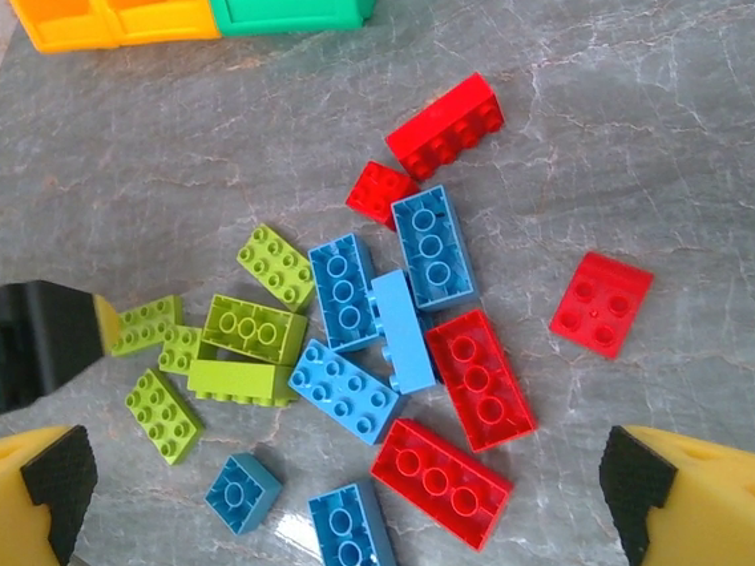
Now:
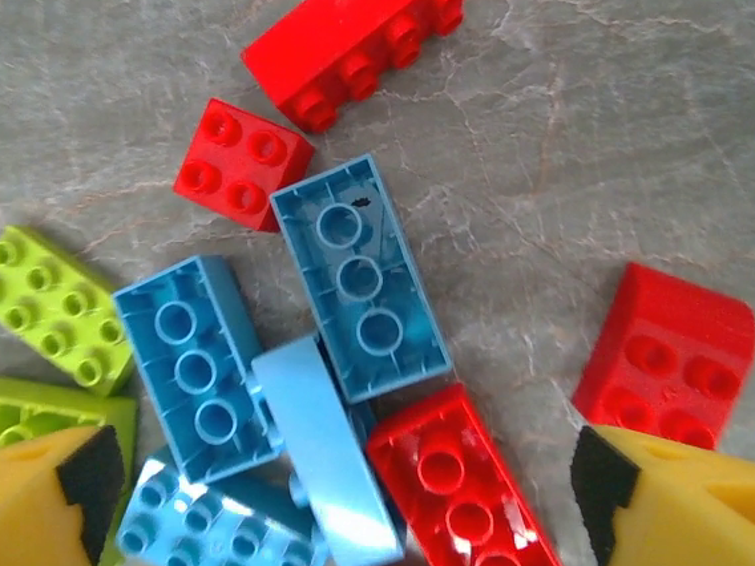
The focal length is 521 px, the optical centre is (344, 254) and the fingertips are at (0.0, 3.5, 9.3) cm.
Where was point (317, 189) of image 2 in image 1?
[415, 202]
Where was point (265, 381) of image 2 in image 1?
[376, 290]
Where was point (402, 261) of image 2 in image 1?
[454, 239]
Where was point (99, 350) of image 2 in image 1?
[295, 286]
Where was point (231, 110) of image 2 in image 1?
[378, 166]
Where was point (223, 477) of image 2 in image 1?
[349, 346]
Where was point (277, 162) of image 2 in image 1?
[397, 189]
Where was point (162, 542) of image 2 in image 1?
[312, 383]
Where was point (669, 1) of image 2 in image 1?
[618, 115]
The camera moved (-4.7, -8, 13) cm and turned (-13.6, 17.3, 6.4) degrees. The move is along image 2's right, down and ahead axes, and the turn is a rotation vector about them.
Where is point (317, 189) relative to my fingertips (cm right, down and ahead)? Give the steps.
In image 1: (415, 202)
Lens distortion: small
Corrected for the turn = (415, 202) rotated by (13.6, -17.3, -6.4) degrees = (242, 71)
Parallax in y = 71 - 189 = -118 px
Pixels from centre = 71 - 254 = -183 px
Depth = (focal length × move down - pixels from centre × move ahead) / parallax = (521 × (-8) - (-183) × 13) / (-118) = (-4168 - (-2379)) / (-118) = -1789 / (-118) = 15.2 cm
Right of the camera = (x - centre x) × depth / focal length = (317 - 344) × 15.2 / 521 = -0.8 cm
Down from the camera = (y - centre y) × depth / focal length = (189 - 254) × 15.2 / 521 = -1.9 cm
Offset = (right, down, depth) - fingertips = (-0.8, -1.9, 15.2) - (0.0, 3.5, 9.3) = (-0.8, -5.4, 5.9) cm
Is that point where the fingertips would close? no
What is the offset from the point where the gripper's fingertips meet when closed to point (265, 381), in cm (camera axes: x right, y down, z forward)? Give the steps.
In image 1: (376, 290)
Lens distortion: small
Corrected for the turn = (376, 290) rotated by (13.6, -17.3, -6.4) degrees = (212, 169)
Parallax in y = 169 - 381 = -212 px
Pixels from centre = 169 - 254 = -85 px
Depth = (focal length × move down - pixels from centre × move ahead) / parallax = (521 × (-8) - (-85) × 13) / (-212) = (-4168 - (-1105)) / (-212) = -3063 / (-212) = 14.4 cm
Right of the camera = (x - centre x) × depth / focal length = (265 - 344) × 14.4 / 521 = -2.2 cm
Down from the camera = (y - centre y) × depth / focal length = (381 - 254) × 14.4 / 521 = 3.5 cm
Offset = (right, down, depth) - fingertips = (-2.2, 3.5, 14.4) - (0.0, 3.5, 9.3) = (-2.2, 0.0, 5.1) cm
Is that point where the fingertips would close? no
